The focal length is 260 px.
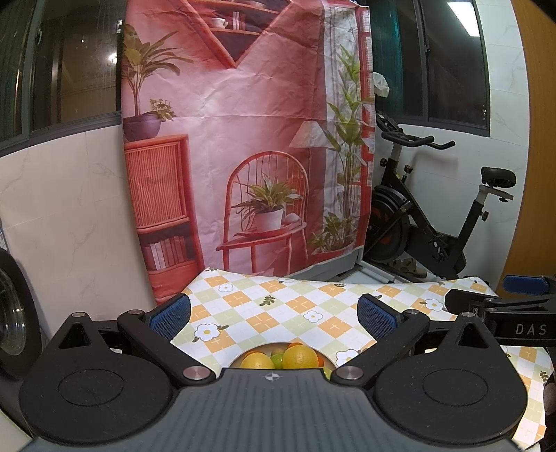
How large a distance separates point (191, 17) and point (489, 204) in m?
1.756

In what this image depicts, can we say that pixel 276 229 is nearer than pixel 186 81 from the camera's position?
No

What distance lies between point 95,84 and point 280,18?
88.0 centimetres

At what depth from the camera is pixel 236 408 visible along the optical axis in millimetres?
47

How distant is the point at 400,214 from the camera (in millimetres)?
1393

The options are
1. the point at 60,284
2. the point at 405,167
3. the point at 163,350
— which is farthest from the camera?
the point at 405,167

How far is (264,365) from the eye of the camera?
0.377m

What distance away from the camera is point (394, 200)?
1.432m

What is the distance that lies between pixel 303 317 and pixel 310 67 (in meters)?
1.011

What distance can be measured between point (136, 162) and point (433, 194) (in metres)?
1.665

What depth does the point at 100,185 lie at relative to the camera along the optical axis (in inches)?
35.72

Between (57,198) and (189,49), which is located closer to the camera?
(189,49)

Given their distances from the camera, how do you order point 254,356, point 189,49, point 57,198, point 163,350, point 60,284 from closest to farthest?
1. point 163,350
2. point 254,356
3. point 189,49
4. point 57,198
5. point 60,284

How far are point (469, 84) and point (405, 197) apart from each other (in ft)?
3.105

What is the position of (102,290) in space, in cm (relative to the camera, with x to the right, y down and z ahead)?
(-81.0, 26.5, 102.7)

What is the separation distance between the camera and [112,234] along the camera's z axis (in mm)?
994

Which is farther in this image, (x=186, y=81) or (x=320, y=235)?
(x=320, y=235)

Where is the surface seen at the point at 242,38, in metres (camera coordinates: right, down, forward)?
(-0.113, -0.735, 0.767)

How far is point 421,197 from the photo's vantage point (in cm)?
155.0

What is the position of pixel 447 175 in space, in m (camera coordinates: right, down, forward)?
(1.104, -0.375, 1.351)

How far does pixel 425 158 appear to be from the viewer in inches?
57.47

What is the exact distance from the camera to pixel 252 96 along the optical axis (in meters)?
0.881

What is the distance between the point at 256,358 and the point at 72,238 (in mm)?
1005
